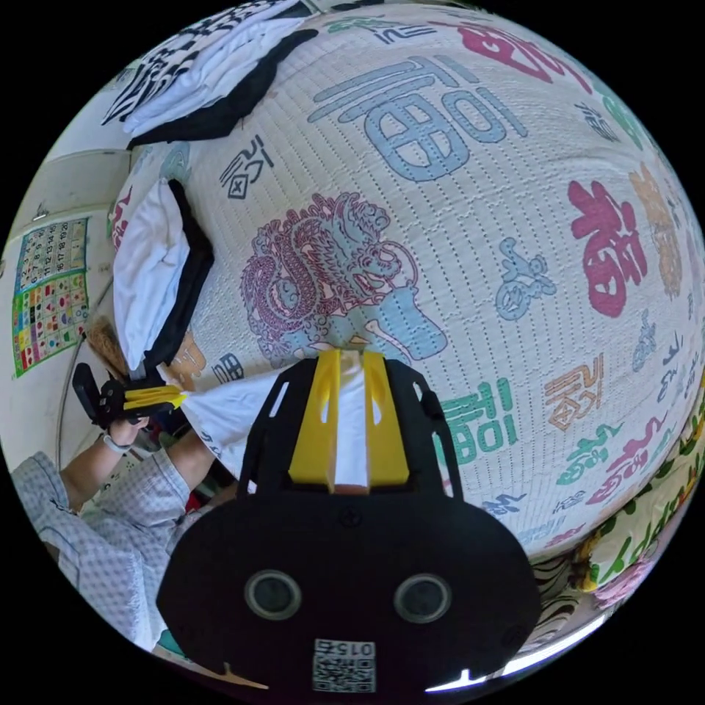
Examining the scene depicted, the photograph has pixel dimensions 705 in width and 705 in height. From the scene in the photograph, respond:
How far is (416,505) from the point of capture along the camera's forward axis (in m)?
0.046

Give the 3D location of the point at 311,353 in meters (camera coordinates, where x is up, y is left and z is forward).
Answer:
(0.003, 0.032, 0.159)

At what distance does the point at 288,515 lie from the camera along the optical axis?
0.043 meters

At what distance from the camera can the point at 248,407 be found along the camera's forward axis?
0.204m

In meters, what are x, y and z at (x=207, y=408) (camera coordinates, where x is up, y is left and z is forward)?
(-0.069, 0.196, 0.236)

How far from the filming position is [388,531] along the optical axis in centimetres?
4.1

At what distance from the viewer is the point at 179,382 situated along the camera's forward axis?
25.0cm

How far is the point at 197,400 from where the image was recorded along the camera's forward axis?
23.7 centimetres

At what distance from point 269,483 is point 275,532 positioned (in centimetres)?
1.8

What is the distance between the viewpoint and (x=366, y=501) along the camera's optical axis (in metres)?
0.047

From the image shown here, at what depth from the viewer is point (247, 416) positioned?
0.213 meters

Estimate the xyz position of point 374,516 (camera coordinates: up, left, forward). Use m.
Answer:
(-0.041, -0.006, 0.044)

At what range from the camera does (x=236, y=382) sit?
0.192 m
